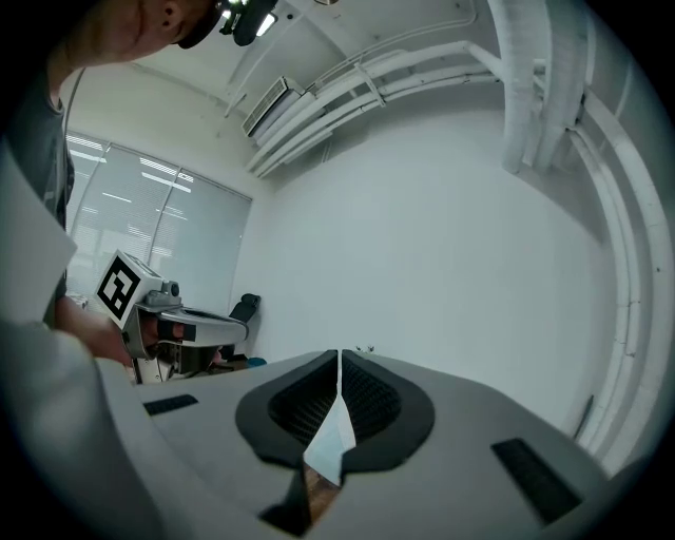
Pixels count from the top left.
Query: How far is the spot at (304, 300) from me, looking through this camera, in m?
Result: 1.37 m
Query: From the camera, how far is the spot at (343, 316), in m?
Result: 1.08 m
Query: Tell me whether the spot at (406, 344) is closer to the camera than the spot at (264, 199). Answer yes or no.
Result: Yes
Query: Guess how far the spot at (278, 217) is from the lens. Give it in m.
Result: 2.02 m
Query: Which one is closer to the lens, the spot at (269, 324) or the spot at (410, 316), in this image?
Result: The spot at (410, 316)
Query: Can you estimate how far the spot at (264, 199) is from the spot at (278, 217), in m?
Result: 0.60 m
